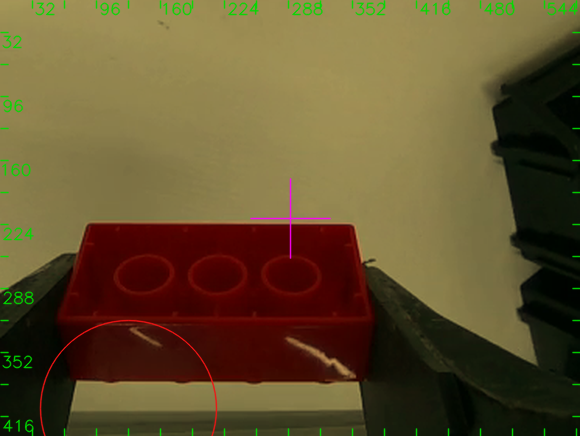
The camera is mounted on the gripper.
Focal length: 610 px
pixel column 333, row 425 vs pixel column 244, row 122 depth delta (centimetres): 12
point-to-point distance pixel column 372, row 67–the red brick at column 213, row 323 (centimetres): 33
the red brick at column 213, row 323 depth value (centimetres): 12
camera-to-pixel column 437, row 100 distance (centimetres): 45
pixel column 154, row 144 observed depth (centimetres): 35
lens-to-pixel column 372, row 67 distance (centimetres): 41
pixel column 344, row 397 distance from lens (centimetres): 48
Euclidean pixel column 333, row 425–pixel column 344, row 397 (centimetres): 3
